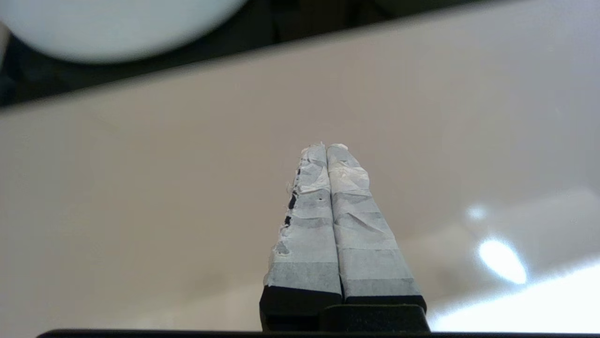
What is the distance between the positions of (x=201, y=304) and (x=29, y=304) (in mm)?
133

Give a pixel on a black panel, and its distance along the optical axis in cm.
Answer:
(262, 28), 36.4 cm

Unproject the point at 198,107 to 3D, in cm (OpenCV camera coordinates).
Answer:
(-10.5, -6.7, 31.2)

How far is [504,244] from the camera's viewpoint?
0.23 metres

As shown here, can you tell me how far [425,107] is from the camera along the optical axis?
0.30 metres

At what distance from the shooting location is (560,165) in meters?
0.26

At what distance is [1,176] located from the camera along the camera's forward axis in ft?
0.94

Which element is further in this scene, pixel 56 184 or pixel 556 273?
pixel 56 184

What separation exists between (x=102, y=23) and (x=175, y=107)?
118 millimetres

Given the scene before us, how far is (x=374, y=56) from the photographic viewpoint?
0.33m

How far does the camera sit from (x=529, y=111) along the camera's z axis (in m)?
0.29

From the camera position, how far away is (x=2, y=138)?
30.6cm

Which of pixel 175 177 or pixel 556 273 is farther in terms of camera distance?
pixel 175 177

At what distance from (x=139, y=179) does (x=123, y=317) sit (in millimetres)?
116

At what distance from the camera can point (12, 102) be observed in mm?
330

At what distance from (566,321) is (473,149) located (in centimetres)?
14.1

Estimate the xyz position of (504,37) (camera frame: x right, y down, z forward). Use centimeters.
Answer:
(23.2, -15.4, 34.2)
